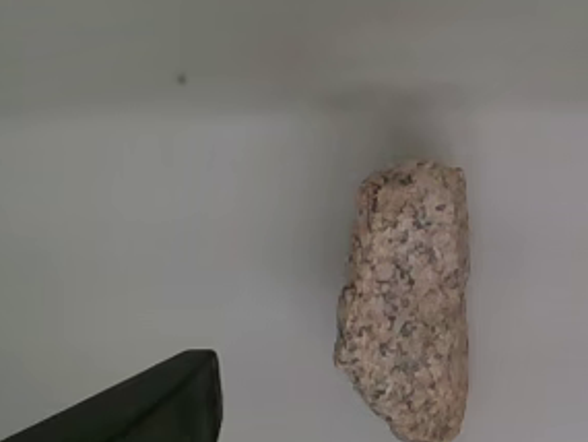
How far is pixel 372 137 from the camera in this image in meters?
0.203

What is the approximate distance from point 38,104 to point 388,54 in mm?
88

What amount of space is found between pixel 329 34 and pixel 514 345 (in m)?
0.092

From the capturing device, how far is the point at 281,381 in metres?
0.206

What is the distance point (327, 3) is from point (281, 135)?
3.5 centimetres

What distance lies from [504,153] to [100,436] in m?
0.143

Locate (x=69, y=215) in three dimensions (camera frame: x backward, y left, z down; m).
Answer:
(-0.213, 0.055, -0.001)

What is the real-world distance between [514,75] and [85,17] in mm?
108

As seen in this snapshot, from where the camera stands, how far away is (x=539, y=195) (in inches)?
7.80

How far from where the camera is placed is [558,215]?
197mm

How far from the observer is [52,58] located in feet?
0.700

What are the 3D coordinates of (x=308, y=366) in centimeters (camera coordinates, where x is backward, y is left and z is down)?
(-20.5, -0.4, 3.7)

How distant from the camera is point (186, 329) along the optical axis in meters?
0.209

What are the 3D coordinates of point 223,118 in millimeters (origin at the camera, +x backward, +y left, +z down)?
(-208, 17, -25)

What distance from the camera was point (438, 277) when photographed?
17.3 centimetres

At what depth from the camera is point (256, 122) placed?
207 millimetres

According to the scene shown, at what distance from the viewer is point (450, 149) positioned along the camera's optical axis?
0.658ft

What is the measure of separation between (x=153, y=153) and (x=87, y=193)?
0.75 inches
